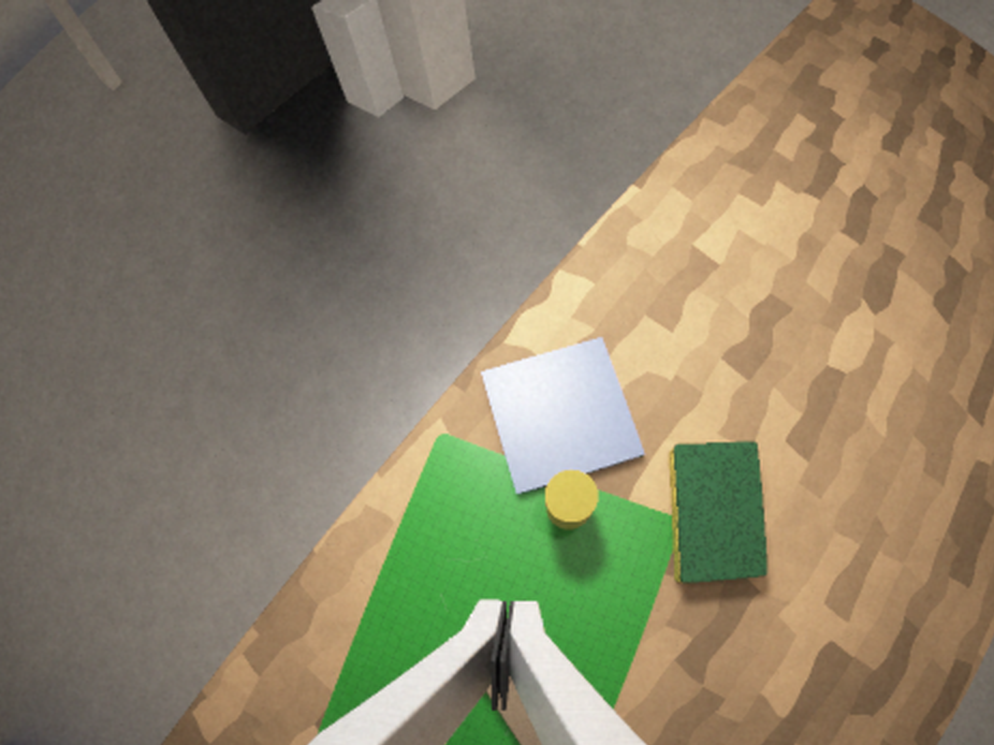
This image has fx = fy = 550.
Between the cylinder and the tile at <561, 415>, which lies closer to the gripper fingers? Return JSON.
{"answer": "cylinder"}
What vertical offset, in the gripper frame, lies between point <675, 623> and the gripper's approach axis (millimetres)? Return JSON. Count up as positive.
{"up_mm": -125}
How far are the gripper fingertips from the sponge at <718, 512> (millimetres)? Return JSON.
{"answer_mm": 307}
